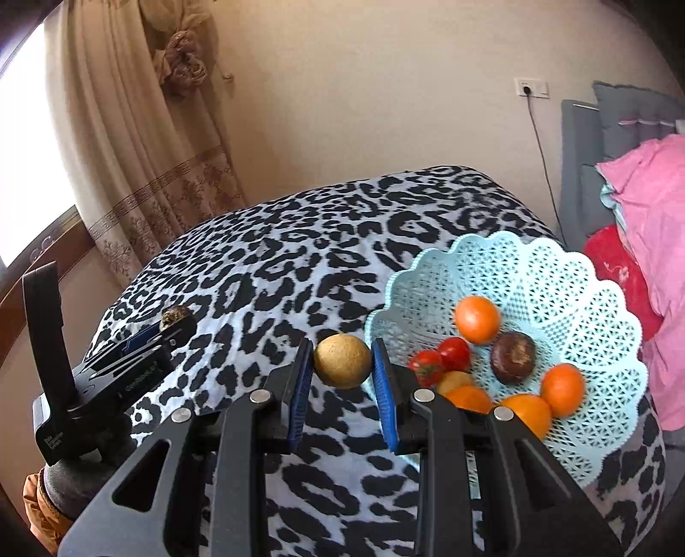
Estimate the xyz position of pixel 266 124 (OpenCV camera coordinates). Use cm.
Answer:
(-34.9, -75.4, 107.7)

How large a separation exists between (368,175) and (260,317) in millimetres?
1049

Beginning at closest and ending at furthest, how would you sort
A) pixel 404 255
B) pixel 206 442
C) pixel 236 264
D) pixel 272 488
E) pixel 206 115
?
1. pixel 206 442
2. pixel 272 488
3. pixel 404 255
4. pixel 236 264
5. pixel 206 115

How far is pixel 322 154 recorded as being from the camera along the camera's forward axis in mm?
1138

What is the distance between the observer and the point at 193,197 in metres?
0.97

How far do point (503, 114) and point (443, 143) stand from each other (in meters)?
0.34

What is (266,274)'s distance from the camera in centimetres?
33.9

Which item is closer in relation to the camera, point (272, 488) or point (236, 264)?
point (272, 488)

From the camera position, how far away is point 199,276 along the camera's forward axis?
0.39 m

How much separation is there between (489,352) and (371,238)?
0.21 meters

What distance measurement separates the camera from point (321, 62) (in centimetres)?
84.7

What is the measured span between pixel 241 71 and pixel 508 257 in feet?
4.44

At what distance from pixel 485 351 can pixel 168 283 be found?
19.21 inches

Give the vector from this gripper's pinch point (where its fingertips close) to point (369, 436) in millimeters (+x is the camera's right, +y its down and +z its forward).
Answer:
(21, 75, 37)

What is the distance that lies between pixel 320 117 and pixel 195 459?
1253 mm

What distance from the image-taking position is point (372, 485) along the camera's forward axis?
5.40 inches

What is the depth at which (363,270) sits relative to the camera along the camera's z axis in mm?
302

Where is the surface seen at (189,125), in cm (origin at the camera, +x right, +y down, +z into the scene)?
(-72.6, -75.7, 96.3)

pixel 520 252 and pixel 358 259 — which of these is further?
pixel 358 259

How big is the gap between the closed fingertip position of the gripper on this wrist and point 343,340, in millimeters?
17

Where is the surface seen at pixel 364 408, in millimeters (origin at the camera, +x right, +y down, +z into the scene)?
(20, 97, 184)

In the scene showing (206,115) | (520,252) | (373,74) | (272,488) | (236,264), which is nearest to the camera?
(272,488)

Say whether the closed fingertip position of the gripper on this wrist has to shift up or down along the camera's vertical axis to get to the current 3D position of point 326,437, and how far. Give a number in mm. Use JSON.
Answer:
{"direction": "down", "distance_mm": 80}

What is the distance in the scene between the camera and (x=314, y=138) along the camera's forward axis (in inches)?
43.06

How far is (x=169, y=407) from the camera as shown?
217mm

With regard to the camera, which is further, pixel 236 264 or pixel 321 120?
pixel 321 120

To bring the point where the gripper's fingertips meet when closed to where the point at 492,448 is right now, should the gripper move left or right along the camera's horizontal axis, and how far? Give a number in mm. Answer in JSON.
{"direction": "right", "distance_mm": 43}
